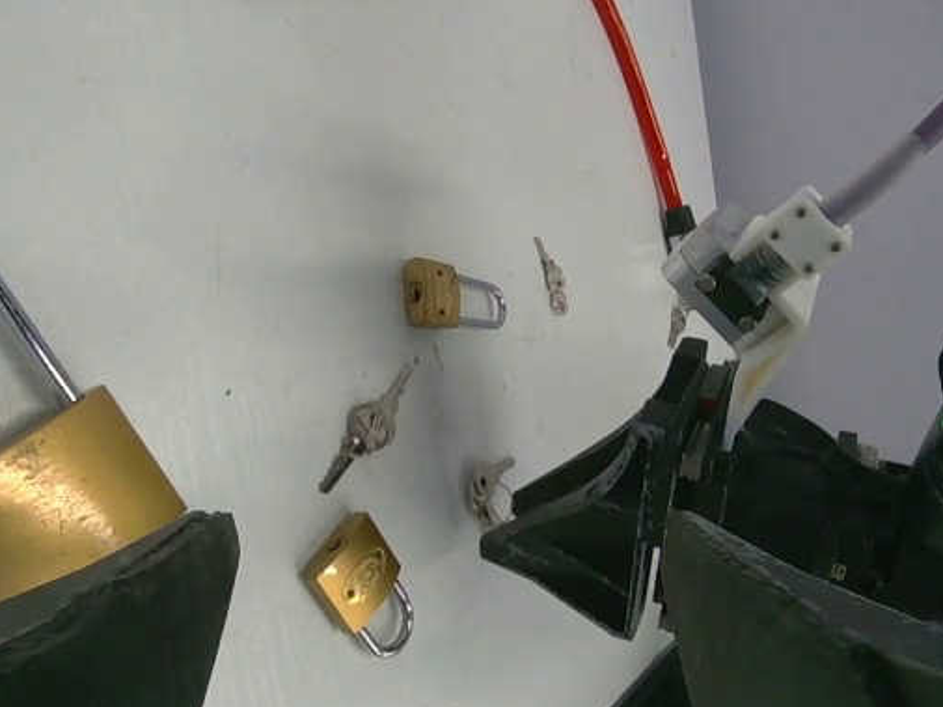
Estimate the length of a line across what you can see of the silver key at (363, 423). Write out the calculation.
Physical span ≈ 2.0 cm
Opposite edges: (353, 411), (382, 447)
Apparent span = √((382 - 353)² + (447 - 411)²) = 46 px
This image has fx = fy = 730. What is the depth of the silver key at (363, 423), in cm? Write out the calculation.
Depth = focal length × physical span / apparent span = 730 × 2.0 / 46 = 31.7 cm
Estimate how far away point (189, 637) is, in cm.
12.5
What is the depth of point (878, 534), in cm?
24.4
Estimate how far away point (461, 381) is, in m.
0.360
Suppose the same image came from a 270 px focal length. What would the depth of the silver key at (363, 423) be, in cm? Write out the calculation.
Depth = focal length × physical span / apparent span = 270 × 2.0 / 46 = 11.7 cm
